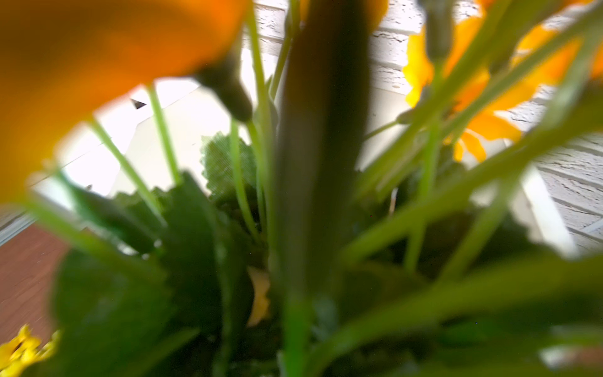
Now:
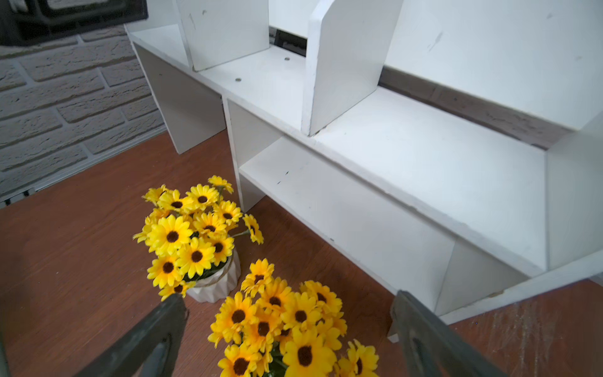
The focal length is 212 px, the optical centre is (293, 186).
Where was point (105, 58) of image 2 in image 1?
out of view
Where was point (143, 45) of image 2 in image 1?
out of view
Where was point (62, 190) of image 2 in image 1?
out of view
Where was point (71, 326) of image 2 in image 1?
out of view
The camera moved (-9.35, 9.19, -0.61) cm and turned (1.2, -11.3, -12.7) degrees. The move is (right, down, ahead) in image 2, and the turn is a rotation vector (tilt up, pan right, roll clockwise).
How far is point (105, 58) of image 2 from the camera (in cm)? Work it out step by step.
Match in image 1: out of view, so can't triangulate
Estimated depth ≈ 50.0 cm
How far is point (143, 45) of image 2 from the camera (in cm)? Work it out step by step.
Match in image 1: out of view, so can't triangulate
Estimated depth ≈ 31.9 cm
